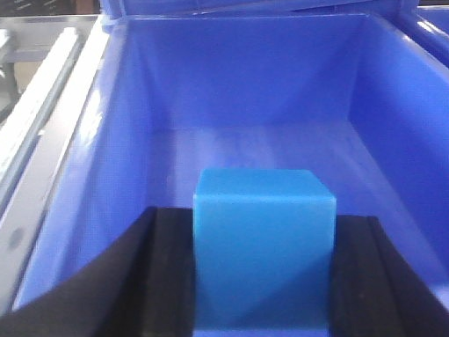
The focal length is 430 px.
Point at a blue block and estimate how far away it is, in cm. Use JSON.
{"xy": [264, 245], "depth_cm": 10.2}
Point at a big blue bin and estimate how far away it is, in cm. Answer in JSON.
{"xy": [401, 125], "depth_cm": 52.4}
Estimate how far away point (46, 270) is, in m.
0.234
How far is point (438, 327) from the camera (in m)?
0.072
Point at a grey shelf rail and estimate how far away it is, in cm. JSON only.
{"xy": [31, 125], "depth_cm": 70.5}
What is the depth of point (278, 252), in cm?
10.3
